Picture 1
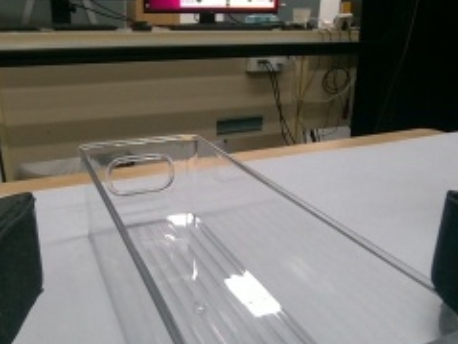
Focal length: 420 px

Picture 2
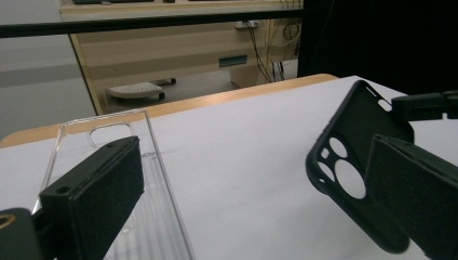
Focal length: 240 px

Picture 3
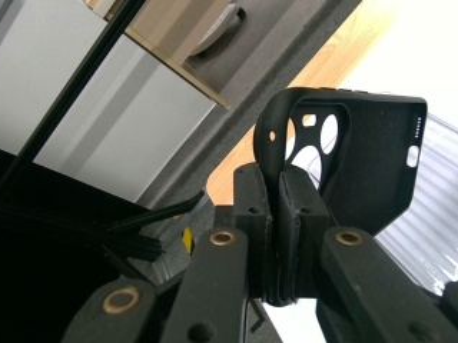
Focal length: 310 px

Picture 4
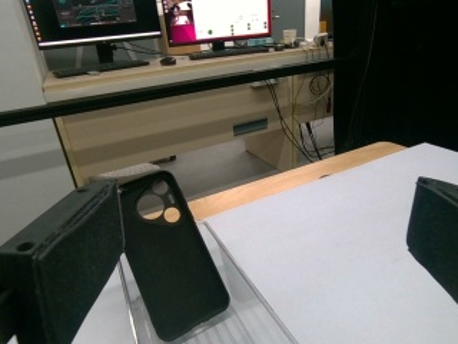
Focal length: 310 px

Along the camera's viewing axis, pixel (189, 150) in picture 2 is 0.4 metres out.
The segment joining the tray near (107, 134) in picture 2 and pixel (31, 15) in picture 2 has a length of 1.1 metres.
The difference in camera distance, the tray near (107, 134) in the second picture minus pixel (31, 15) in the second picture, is -0.6 metres.
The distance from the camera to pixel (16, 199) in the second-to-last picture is 1.1 metres.
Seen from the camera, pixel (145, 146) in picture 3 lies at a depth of 1.5 metres.
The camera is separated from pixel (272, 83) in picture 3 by 1.4 metres.
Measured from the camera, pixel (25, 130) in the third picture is 1.2 metres away.
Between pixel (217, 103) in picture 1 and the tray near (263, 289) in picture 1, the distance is 1.4 metres.
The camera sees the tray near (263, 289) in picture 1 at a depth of 0.3 metres.
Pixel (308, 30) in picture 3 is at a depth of 1.4 metres.
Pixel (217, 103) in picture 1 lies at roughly 1.6 metres from the camera.
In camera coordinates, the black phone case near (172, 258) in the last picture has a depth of 0.3 metres.
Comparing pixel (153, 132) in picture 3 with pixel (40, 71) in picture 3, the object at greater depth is pixel (153, 132) in picture 3.
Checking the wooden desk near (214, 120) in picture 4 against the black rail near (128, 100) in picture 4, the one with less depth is the black rail.
